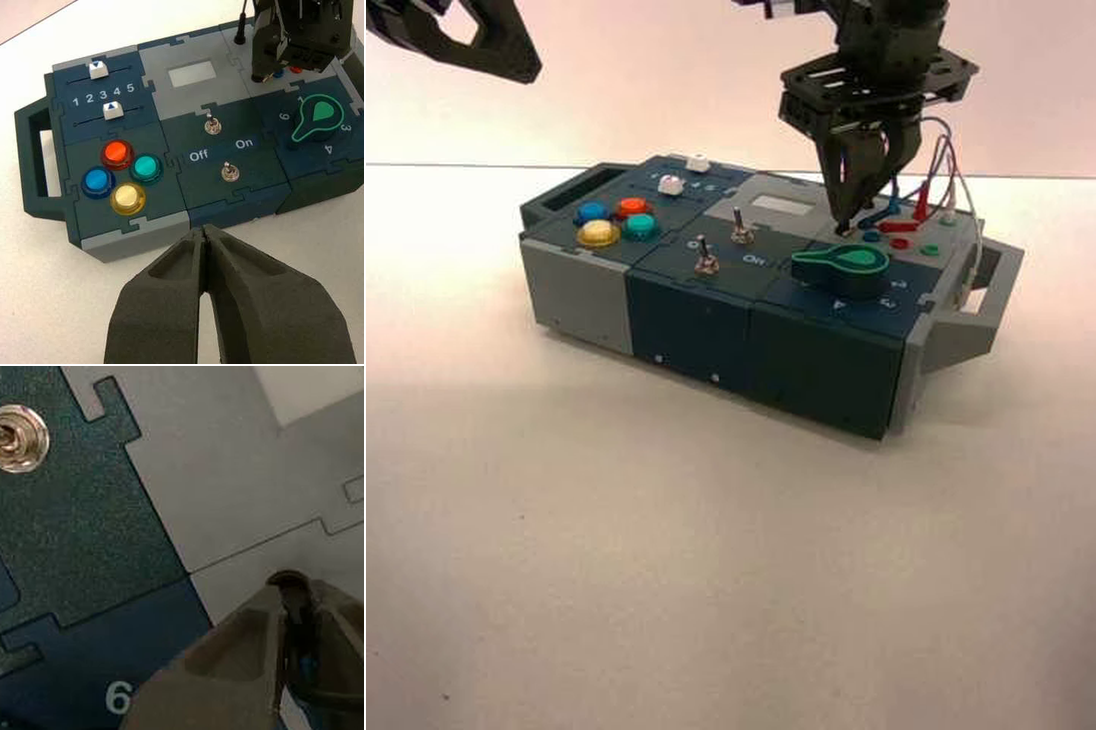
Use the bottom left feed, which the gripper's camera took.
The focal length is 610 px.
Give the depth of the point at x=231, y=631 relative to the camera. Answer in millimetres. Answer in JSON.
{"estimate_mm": 106}
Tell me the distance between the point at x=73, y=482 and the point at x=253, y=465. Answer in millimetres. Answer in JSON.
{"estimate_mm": 45}
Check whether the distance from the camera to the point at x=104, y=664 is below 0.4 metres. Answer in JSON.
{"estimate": true}
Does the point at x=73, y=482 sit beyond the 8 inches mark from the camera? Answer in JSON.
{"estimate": false}
